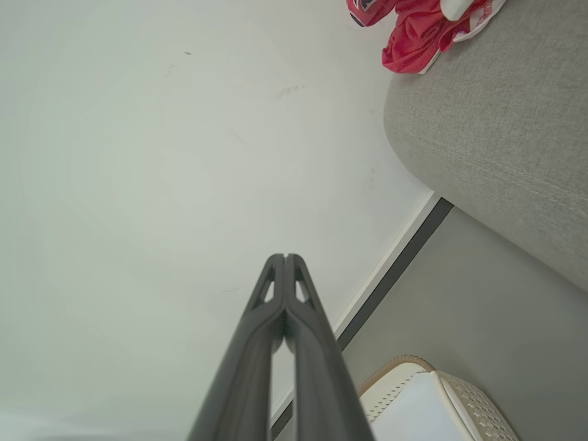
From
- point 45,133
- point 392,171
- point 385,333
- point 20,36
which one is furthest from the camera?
point 385,333

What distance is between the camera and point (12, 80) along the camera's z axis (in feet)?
1.447

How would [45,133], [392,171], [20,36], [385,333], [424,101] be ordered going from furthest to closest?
[385,333], [392,171], [45,133], [20,36], [424,101]

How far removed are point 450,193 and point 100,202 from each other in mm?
572

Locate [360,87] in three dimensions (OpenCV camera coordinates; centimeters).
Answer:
(11.3, -23.2, 53.8)

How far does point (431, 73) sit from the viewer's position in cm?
30.8

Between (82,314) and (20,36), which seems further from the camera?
(82,314)

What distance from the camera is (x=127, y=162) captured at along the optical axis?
0.522m

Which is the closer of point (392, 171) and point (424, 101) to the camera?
point (424, 101)

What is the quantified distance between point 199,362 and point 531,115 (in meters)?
0.814

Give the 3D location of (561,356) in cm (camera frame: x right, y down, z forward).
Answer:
(37.5, 19.0, 39.3)

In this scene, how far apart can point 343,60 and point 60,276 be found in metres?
0.687

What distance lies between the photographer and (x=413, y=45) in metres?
0.301

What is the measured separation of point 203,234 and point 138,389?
51.4cm

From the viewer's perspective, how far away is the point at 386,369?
1.532 feet

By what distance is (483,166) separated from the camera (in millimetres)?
240

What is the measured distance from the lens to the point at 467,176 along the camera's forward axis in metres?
0.266

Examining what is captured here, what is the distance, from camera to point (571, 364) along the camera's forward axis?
38.0 cm

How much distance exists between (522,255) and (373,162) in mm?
308

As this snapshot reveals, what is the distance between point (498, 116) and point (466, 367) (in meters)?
0.468

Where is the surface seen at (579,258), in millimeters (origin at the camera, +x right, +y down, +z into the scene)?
(184, 24, 187)

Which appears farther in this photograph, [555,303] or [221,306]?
[221,306]

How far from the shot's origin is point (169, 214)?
1.880ft
